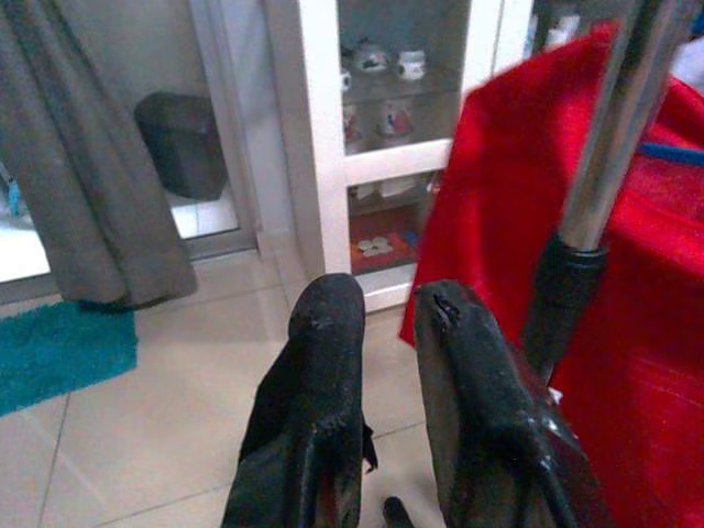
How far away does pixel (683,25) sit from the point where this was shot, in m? 0.144m
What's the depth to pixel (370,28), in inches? 34.1in
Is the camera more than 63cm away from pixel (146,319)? Yep
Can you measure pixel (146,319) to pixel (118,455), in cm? 35.8cm
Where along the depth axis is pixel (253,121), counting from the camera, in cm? 109.9cm
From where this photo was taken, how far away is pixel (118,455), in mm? 873mm
